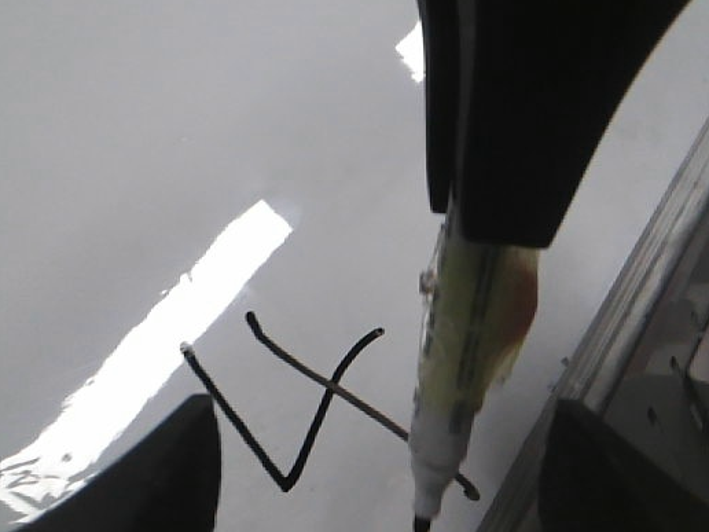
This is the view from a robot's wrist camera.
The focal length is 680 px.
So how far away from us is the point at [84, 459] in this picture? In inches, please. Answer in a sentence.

In camera coordinates, the point at [84, 459] has a depth of 9.6 in.

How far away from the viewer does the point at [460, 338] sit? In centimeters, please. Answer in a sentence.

Along the camera's viewing axis, the point at [460, 338] is 15.7 cm out.

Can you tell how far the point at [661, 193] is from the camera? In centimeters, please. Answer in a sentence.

The estimated depth of the point at [661, 193] from the camera is 33.2 cm.

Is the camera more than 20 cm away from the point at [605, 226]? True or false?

True

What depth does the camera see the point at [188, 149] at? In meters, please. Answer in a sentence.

From the viewpoint of this photo, the point at [188, 149] is 0.321 m away.

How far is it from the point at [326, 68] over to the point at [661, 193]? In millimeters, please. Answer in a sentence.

The vector from the point at [326, 68] to the point at [661, 193] has a length of 184 mm.

